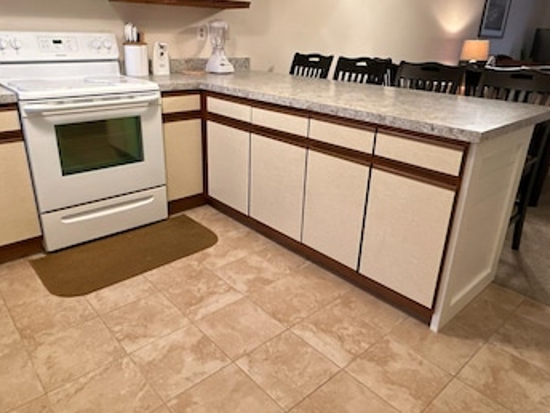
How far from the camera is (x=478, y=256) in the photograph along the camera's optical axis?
1.98 metres

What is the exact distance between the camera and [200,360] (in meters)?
1.65

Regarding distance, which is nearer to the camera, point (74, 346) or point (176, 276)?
point (74, 346)

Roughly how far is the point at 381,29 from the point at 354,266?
139 inches

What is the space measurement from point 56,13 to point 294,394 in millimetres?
2543

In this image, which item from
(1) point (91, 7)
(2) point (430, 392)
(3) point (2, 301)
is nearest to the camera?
(2) point (430, 392)

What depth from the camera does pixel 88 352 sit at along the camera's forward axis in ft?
5.43

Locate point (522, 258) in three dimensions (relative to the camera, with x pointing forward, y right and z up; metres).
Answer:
(2.50, 1.50, -0.31)

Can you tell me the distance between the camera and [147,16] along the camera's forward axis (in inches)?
110

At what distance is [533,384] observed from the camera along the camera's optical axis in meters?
1.62

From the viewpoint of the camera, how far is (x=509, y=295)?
7.08 feet

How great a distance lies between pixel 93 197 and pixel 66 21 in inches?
45.5

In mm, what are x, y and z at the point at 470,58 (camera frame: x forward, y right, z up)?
(5714, 2790, 2133)

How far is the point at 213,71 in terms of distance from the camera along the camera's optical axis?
3.00 metres

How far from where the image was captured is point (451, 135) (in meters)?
1.51

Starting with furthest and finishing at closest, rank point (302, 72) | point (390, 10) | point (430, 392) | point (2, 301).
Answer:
point (390, 10) > point (302, 72) > point (2, 301) > point (430, 392)

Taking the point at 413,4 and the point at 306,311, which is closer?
the point at 306,311

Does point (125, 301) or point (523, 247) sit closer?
point (125, 301)

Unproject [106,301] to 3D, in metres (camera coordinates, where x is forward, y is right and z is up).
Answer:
(1.95, -0.83, -0.46)

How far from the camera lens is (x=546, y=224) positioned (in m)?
2.92

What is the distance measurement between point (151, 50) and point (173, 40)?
0.22 m

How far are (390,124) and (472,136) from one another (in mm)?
338

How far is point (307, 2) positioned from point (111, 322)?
327cm
